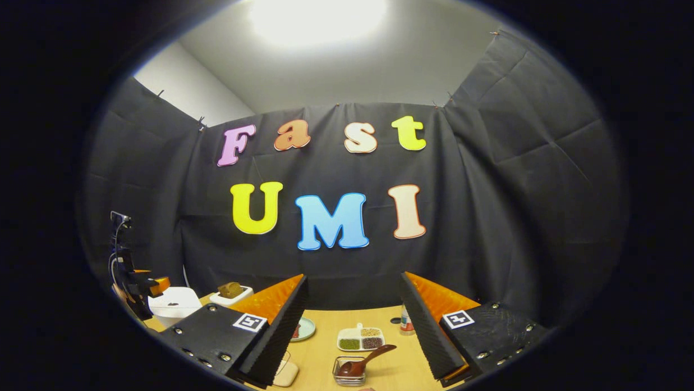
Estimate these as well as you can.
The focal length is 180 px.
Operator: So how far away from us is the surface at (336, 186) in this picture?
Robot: It's roughly 35.3 inches from the lens.
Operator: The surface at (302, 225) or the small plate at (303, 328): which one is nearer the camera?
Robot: The small plate at (303, 328) is in front.
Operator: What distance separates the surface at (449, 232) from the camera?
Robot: Roughly 30.2 inches.
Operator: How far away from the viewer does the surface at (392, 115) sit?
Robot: 41.1 inches.
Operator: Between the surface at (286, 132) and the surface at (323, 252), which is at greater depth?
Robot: The surface at (286, 132), it's more distant.
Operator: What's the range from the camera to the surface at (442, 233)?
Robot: 31.0 inches, roughly.
